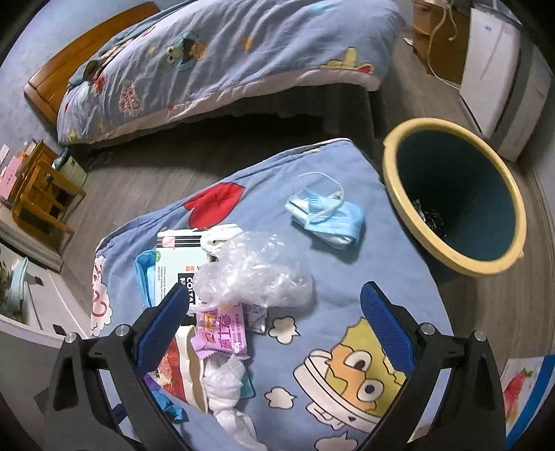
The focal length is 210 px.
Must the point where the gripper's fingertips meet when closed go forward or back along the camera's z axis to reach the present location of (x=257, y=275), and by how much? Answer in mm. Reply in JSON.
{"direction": "forward", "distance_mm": 49}

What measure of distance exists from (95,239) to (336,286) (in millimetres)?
987

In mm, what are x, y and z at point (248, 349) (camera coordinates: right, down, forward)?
(-28, 132, 202)

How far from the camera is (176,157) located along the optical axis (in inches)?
29.66

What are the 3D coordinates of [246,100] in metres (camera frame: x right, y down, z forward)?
(-0.070, -0.320, 0.469)

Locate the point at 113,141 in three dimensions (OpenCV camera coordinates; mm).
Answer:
(-894, -479, 865)

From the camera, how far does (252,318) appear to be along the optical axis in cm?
20.8

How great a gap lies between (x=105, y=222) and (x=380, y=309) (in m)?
1.02

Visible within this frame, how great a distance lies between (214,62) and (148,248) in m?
0.43

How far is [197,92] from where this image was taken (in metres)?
0.45

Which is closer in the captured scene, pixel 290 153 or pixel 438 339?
pixel 438 339

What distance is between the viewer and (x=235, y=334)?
190mm

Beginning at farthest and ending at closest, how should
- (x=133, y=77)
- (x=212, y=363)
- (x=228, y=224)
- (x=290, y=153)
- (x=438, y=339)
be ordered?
(x=133, y=77) → (x=290, y=153) → (x=228, y=224) → (x=212, y=363) → (x=438, y=339)

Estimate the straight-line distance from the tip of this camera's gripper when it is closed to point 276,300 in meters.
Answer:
0.05

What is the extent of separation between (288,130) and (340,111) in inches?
11.39

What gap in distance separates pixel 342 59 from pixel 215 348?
0.39 meters

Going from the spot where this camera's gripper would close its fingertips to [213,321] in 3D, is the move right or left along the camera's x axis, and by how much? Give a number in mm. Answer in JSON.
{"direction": "left", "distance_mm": 63}

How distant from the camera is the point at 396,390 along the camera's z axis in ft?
0.47

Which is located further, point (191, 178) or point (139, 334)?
point (191, 178)

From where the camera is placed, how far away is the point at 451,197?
326 millimetres

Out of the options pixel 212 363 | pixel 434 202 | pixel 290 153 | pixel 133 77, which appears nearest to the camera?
pixel 212 363

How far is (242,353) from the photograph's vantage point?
0.601 ft

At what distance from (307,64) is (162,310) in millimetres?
360

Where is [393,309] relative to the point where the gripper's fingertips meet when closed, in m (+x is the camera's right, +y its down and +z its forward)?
(0.051, 0.000, -0.051)

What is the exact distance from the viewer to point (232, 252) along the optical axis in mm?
188

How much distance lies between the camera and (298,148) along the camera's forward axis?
30.1 cm

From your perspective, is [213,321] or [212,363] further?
[213,321]
